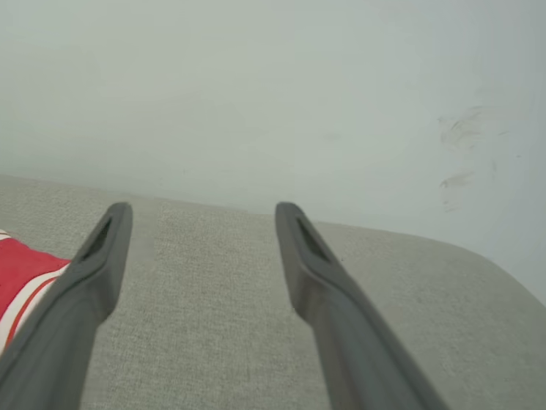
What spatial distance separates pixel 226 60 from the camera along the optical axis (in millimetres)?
523

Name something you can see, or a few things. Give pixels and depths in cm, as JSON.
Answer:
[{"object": "pale wall", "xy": [201, 42], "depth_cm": 50.8}]

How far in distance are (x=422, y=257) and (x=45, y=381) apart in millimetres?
436

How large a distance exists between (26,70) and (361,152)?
55.2cm

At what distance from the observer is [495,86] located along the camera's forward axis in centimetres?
58.4

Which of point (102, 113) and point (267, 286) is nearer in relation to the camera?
point (267, 286)

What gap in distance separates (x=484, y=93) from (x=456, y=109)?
43 mm

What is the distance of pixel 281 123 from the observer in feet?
1.883

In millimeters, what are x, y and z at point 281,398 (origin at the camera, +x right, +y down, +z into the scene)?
(4, 118, 226)

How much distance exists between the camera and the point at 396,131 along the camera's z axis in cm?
59.9

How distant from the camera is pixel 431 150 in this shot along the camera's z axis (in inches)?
24.38

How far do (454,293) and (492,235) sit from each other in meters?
0.377

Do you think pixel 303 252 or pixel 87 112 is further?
pixel 87 112

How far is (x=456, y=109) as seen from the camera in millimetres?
594

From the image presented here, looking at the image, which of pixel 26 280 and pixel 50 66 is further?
pixel 50 66

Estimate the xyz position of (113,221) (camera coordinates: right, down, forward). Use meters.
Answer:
(-0.044, 0.005, 0.094)

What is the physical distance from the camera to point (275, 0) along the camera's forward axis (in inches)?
19.57

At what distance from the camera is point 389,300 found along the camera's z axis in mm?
344
